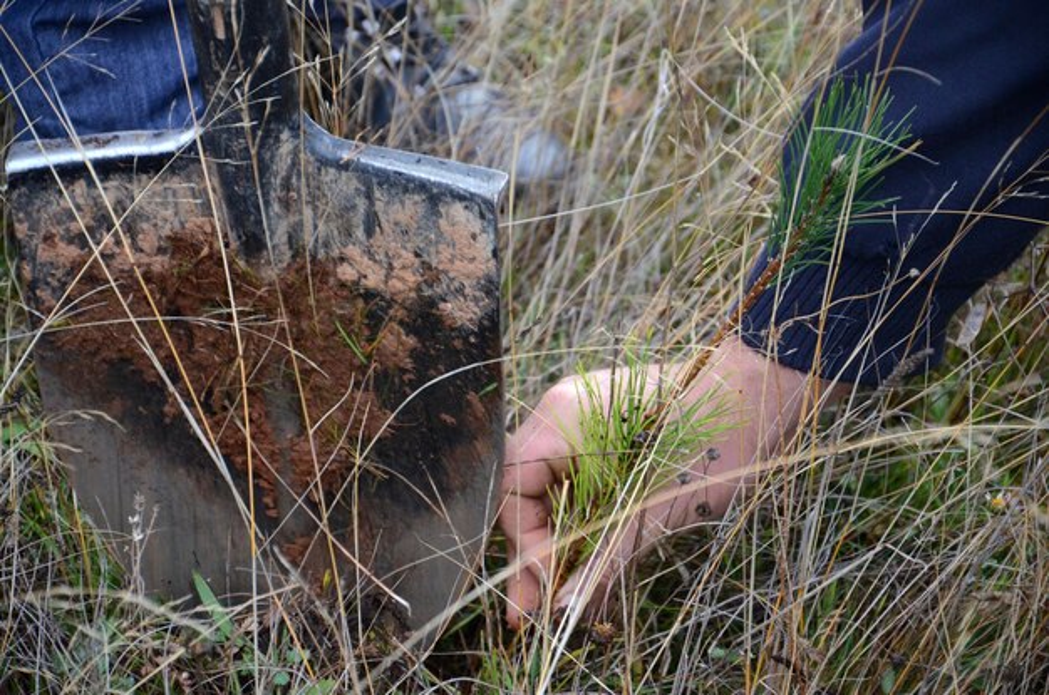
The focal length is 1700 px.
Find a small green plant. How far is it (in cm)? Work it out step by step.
Location: (793, 243)
Edges: (565, 568), (887, 96)
Size in the image = sqrt((887 - 565)^2 + (568 - 96)^2) = 571 px
Actual size ≈ 22.0 cm
Distance = focal length * actual size / size in the image = 1700 * 22.0 / 571 = 65.5 cm
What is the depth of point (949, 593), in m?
0.682
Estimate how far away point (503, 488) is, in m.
0.703
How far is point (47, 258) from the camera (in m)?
0.701
